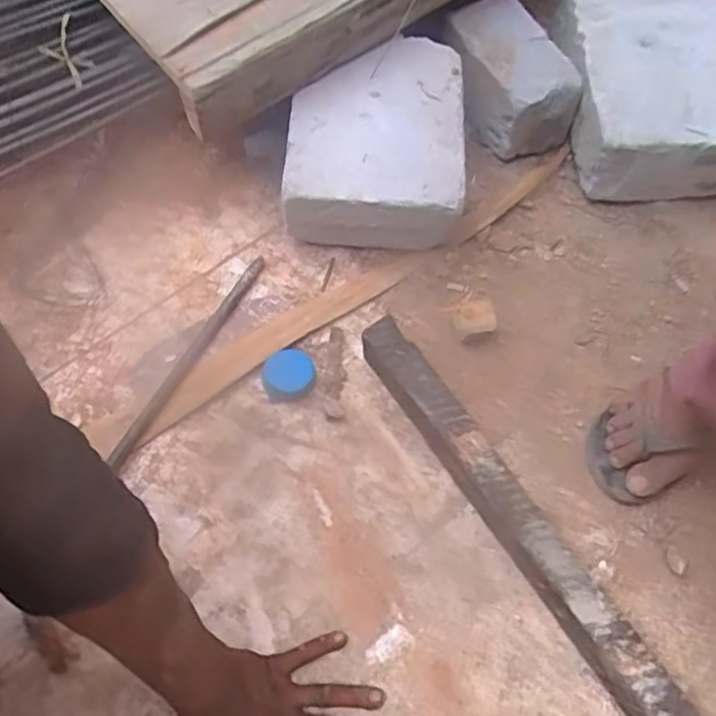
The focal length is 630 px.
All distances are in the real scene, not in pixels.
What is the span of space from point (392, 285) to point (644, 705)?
0.474m

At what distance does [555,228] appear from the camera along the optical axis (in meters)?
0.765

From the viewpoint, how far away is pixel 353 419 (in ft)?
2.218

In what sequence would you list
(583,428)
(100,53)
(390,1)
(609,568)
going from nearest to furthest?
(609,568), (583,428), (390,1), (100,53)

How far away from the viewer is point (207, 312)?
2.395 ft

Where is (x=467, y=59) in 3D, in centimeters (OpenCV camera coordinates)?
(13.5, -36.8, 78.2)

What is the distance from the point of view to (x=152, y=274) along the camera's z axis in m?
0.762

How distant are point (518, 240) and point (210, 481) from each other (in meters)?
0.447

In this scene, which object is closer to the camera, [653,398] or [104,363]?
[653,398]

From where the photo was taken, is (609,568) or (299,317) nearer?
(609,568)

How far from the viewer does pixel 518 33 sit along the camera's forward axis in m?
0.775

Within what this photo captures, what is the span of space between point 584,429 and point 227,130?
0.490 metres

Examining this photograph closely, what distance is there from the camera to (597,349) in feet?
2.301

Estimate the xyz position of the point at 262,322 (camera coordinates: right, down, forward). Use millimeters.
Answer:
(-109, -40, 721)

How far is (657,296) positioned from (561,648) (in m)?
0.399

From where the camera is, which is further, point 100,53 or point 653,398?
point 100,53

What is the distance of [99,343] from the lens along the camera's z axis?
2.364 ft

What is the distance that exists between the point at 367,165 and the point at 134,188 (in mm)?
327

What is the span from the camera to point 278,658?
56.6 cm

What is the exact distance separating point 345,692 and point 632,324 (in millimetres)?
484

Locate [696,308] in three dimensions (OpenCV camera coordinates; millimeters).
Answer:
(385, -56, 721)

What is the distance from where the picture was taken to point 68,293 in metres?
0.745

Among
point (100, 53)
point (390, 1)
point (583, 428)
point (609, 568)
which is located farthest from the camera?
point (100, 53)
